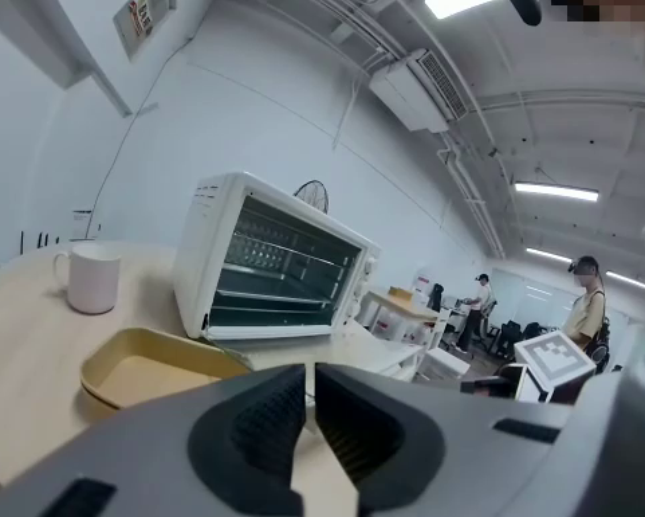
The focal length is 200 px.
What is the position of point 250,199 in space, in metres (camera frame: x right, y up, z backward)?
(-0.105, 0.088, -0.282)

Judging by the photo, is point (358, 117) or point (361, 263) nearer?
point (361, 263)

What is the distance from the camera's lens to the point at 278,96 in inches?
62.05

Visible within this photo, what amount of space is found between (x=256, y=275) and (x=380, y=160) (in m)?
2.392

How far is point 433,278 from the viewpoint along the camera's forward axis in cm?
374.6

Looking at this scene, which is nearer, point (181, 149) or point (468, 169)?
point (181, 149)

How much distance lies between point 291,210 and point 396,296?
7.064 feet

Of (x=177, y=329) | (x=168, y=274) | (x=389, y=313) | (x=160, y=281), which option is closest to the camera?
(x=177, y=329)

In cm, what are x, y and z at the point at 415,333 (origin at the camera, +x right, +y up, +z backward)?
(130.0, -103.5, -260.4)

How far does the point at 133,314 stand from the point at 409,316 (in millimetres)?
1648

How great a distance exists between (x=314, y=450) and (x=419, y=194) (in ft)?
10.939

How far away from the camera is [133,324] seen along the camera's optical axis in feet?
0.760

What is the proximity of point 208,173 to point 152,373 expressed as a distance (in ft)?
5.602

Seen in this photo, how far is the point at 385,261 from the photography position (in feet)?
9.251

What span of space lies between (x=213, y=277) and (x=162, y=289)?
24.3 cm

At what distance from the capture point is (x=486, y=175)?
3093 millimetres

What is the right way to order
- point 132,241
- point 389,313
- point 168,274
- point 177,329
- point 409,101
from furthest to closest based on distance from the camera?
1. point 389,313
2. point 409,101
3. point 132,241
4. point 168,274
5. point 177,329

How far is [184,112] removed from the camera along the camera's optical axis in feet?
4.002

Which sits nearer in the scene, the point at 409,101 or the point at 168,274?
the point at 168,274

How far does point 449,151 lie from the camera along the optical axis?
2319 mm

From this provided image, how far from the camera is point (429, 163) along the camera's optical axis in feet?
9.501

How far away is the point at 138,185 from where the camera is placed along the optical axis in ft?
3.875

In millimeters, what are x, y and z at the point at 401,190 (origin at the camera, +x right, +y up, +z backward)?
(1099, 953, -2676)
